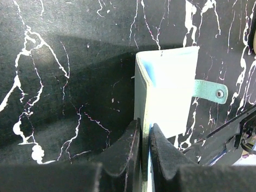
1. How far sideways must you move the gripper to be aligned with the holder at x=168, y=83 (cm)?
2.1 centimeters to the right
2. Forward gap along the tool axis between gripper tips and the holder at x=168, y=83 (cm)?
6.1 centimeters
